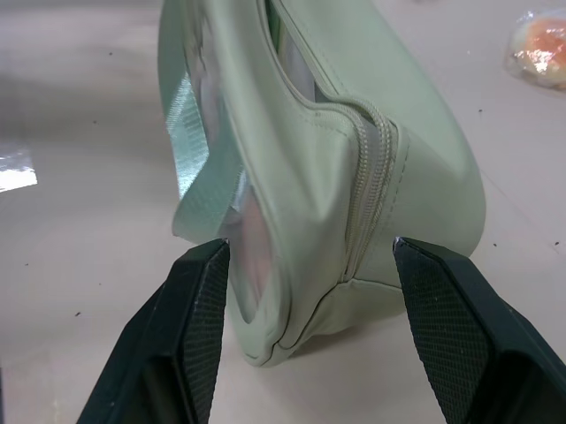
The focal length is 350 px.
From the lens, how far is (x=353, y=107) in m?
0.103

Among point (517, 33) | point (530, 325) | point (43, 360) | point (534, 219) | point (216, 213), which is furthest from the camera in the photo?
point (517, 33)

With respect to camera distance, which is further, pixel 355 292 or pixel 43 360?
pixel 43 360

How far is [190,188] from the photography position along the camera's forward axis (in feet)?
0.519

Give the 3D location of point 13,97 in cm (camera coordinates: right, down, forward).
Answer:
(-22.3, -9.6, 29.5)

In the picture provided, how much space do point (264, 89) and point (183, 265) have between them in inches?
2.30

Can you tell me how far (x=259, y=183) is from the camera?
3.77 inches

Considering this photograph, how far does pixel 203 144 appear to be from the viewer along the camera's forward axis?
191mm

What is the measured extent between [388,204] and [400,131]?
0.021 metres

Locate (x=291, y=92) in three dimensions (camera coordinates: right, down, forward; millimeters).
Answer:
(4, -36, 108)

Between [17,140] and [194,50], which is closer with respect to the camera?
[194,50]

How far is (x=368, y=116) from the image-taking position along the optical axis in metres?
0.098

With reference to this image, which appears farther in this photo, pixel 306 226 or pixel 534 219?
pixel 534 219

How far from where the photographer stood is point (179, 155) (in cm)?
20.4

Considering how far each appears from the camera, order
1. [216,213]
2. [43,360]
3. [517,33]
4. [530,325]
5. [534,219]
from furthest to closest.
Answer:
[517,33]
[534,219]
[43,360]
[216,213]
[530,325]

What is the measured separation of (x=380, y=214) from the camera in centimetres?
10.4

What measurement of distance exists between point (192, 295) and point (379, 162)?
0.203 feet

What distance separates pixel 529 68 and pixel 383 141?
15.78 inches

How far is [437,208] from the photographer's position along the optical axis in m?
0.113

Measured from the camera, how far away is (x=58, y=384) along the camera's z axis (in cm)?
18.6

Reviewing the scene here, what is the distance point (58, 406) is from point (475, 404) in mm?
202

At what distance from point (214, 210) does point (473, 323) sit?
0.347 feet

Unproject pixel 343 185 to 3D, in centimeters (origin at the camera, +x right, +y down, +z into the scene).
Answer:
(1.8, -0.7, 9.5)
